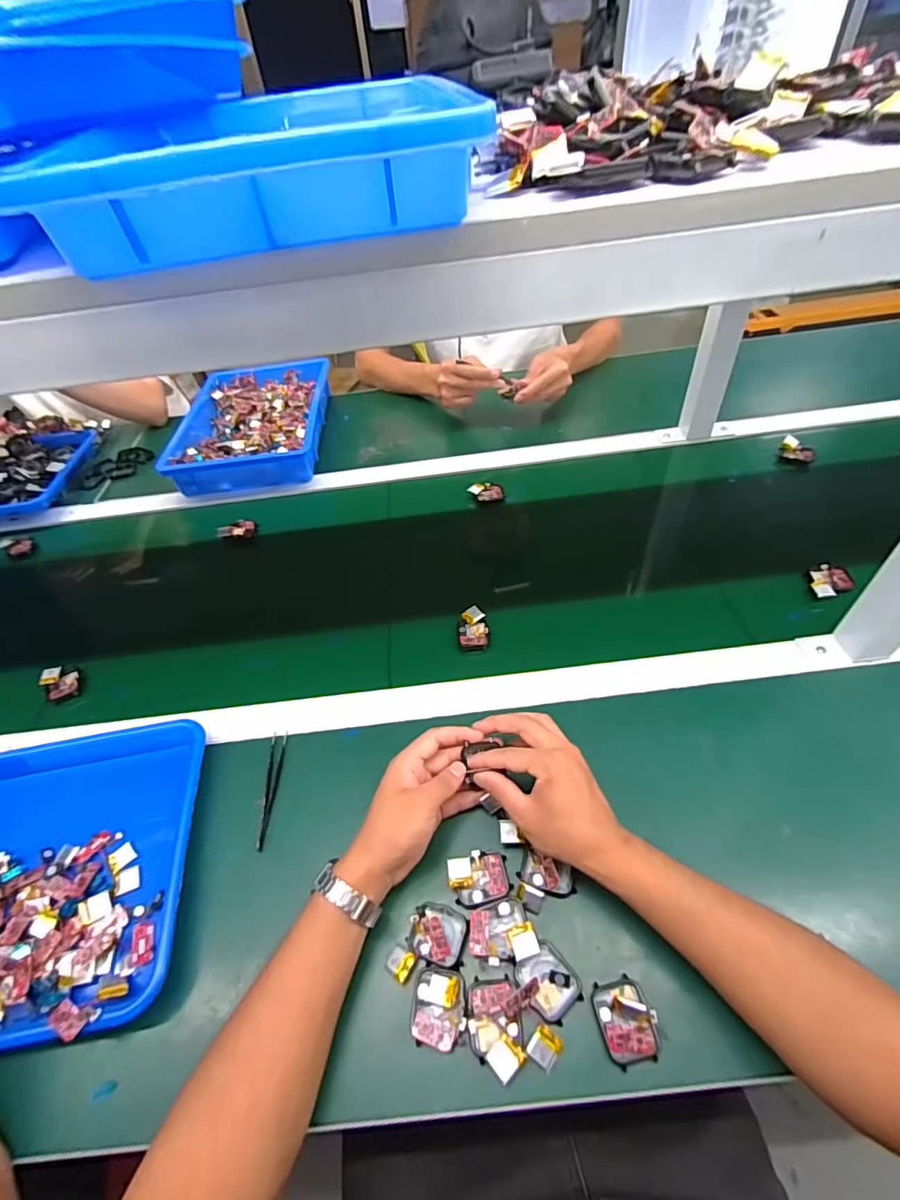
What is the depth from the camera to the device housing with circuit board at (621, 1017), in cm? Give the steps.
Edges: (616, 980), (641, 1062)
True size across the view ≈ 6.1 cm
Size in the image = √((641 − 616)² + (1062 − 980)²) = 86 px
Focal length ≈ 510 px
Depth = focal length × true size ÷ size in the image = 510 × 6.1 ÷ 86 = 36.2 cm
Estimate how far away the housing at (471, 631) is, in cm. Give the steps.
Edges: (473, 605), (473, 651)
True size across the view ≈ 5.5 cm
Size in the image = 651 − 605 = 46 px
Depth = focal length × true size ÷ size in the image = 510 × 5.5 ÷ 46 = 61.0 cm
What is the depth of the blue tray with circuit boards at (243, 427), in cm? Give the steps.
Edges: (157, 461), (318, 460)
True size across the view ≈ 28.8 cm
Size in the image = √((318 − 157)² + (461 − 460)²) = 161 px
Depth = focal length × true size ÷ size in the image = 510 × 28.8 ÷ 161 = 91.2 cm
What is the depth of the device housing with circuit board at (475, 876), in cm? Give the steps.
Edges: (450, 888), (506, 868)
True size across the view ≈ 5.1 cm
Size in the image = √((506 − 450)² + (888 − 868)²) = 59 px
Depth = focal length × true size ÷ size in the image = 510 × 5.1 ÷ 59 = 44.1 cm
